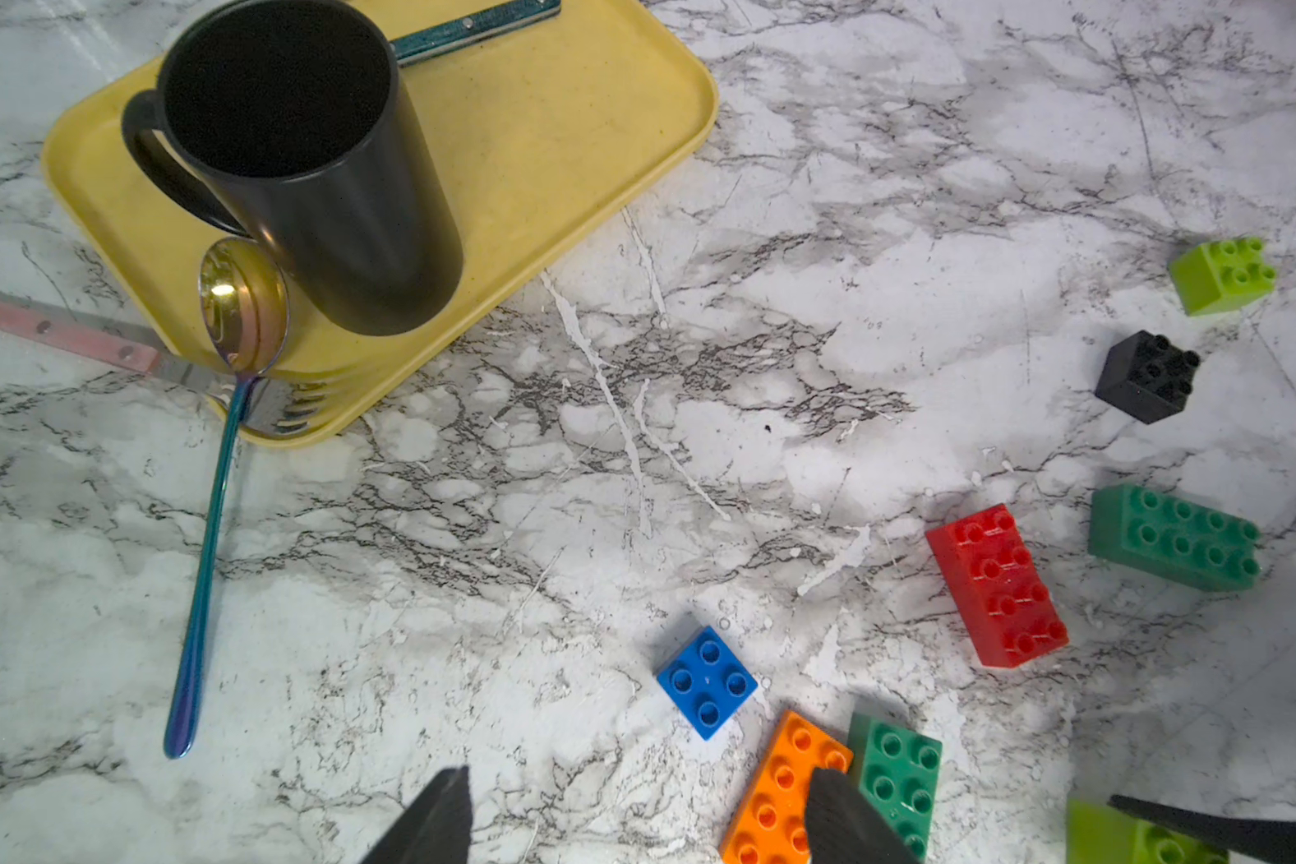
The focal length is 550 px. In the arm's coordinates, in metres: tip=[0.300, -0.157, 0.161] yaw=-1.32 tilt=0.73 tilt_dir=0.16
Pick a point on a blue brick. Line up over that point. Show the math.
Blue brick: at (708, 684)
Going straight down, the gripper lands at: (603, 701)
Error right in the image ≈ 0.042 m
Error up in the image ≈ 0.008 m
Image right, in the arm's axes = (cos(yaw), sin(yaw)) = (cos(-1.32), sin(-1.32)) = (0.248, -0.969)
Image up, in the arm's axes = (-sin(yaw), cos(yaw)) = (0.969, 0.248)
Move = error right · image right + error up · image up = 0.042 · (0.248, -0.969) + 0.008 · (0.969, 0.248) = (0.018, -0.039) m
New position = tip + move = (0.300, -0.157) + (0.018, -0.039) = (0.318, -0.196) m
Length of the move = √(0.018² + (-0.039)²) = 0.043 m
Lined up already (within 0.02 m)? 0.043 ≥ 0.02, so no
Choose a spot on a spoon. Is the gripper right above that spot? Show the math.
Spoon: at (243, 293)
Going straight down, the gripper lands at: (603, 701)
Error right in the image ≈ -0.156 m
Error up in the image ≈ 0.159 m
Image right, in the arm's axes = (cos(yaw), sin(yaw)) = (cos(-1.32), sin(-1.32)) = (0.248, -0.969)
Image up, in the arm's axes = (-sin(yaw), cos(yaw)) = (0.969, 0.248)
Move = error right · image right + error up · image up = -0.156 · (0.248, -0.969) + 0.159 · (0.969, 0.248) = (0.115, 0.191) m
New position = tip + move = (0.300, -0.157) + (0.115, 0.191) = (0.415, 0.034) m
Length of the move = √(0.115² + 0.191²) = 0.223 m
Lined up (within 0.02 m)? 0.223 ≥ 0.02, so no
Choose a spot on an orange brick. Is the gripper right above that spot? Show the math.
Orange brick: at (763, 848)
Going straight down, the gripper lands at: (603, 701)
Error right in the image ≈ 0.064 m
Error up in the image ≈ -0.053 m
Image right, in the arm's axes = (cos(yaw), sin(yaw)) = (cos(-1.32), sin(-1.32)) = (0.248, -0.969)
Image up, in the arm's axes = (-sin(yaw), cos(yaw)) = (0.969, 0.248)
Move = error right · image right + error up · image up = 0.064 · (0.248, -0.969) + (-0.053) · (0.969, 0.248) = (-0.035, -0.075) m
New position = tip + move = (0.300, -0.157) + (-0.035, -0.075) = (0.265, -0.232) m
Length of the move = √((-0.035)² + (-0.075)²) = 0.083 m
Lined up (within 0.02 m)? 0.083 ≥ 0.02, so no
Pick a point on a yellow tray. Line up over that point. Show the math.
Yellow tray: at (560, 112)
Going straight down, the gripper lands at: (603, 701)
Error right in the image ≈ -0.026 m
Error up in the image ≈ 0.284 m
Image right, in the arm's axes = (cos(yaw), sin(yaw)) = (cos(-1.32), sin(-1.32)) = (0.248, -0.969)
Image up, in the arm's axes = (-sin(yaw), cos(yaw)) = (0.969, 0.248)
Move = error right · image right + error up · image up = -0.026 · (0.248, -0.969) + 0.284 · (0.969, 0.248) = (0.269, 0.096) m
New position = tip + move = (0.300, -0.157) + (0.269, 0.096) = (0.569, -0.061) m
Length of the move = √(0.269² + 0.096²) = 0.286 m
Lined up already (within 0.02 m)? 0.286 ≥ 0.02, so no
